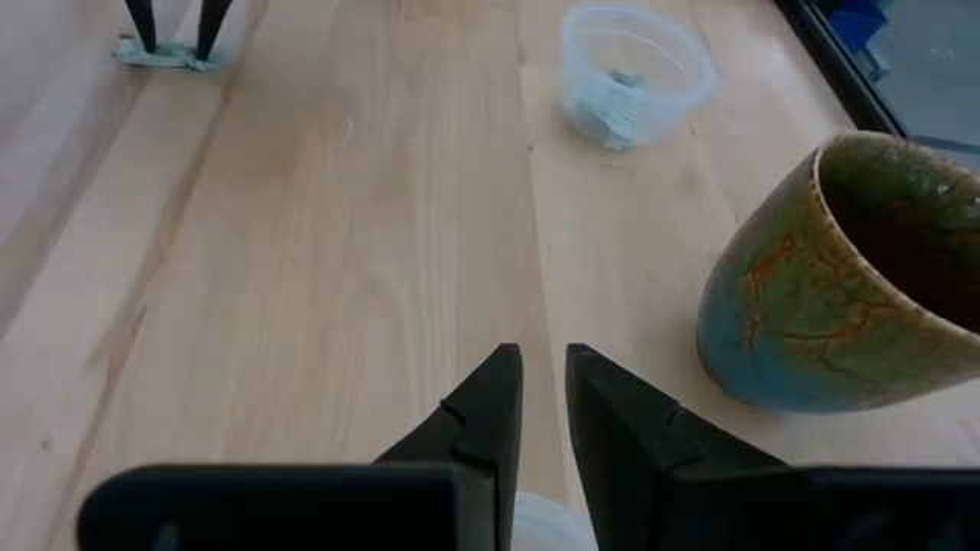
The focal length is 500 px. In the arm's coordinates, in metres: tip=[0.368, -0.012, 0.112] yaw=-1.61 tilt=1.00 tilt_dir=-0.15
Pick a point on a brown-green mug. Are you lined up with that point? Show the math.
Brown-green mug: at (838, 316)
Going straight down, the gripper lands at: (466, 492)
Offset right in the image ~ 0.116 m
Offset up in the image ~ 0.043 m
Image right, in the arm's axes = (cos(yaw), sin(yaw)) = (cos(-1.61), sin(-1.61)) = (-0.039, -0.999)
Image up, in the arm's axes = (-sin(yaw), cos(yaw)) = (0.999, -0.039)
Move = offset right * image right + offset up * image up = 0.116 * (-0.039, -0.999) + 0.043 * (0.999, -0.039) = (0.038, -0.118) m
New position = tip + move = (0.368, -0.012) + (0.038, -0.118) = (0.406, -0.130) m
Distance to move = sqrt(0.038**2 + (-0.118)**2) = 0.124 m
Lined up (within 0.02 m)? 0.124 >= 0.02, so no
